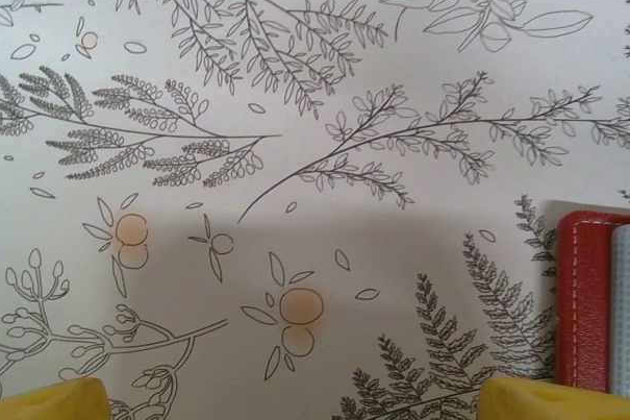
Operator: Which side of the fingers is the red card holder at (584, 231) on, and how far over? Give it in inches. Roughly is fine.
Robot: Right: 3 inches
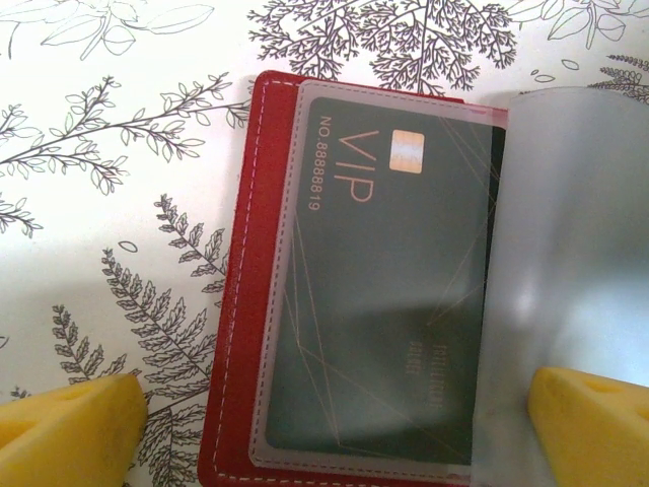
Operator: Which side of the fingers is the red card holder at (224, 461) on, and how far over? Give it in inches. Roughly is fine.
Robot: Left: 1 inch
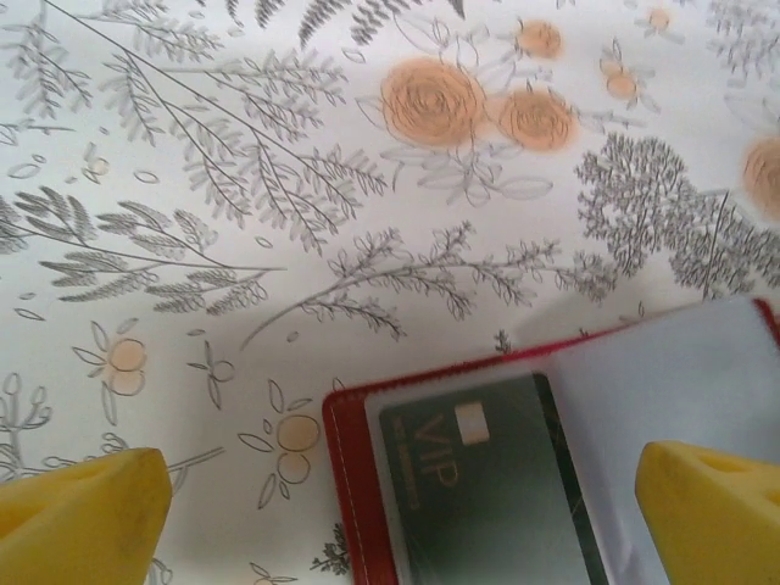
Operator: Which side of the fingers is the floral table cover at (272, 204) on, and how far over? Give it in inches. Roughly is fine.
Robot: Left: 2 inches
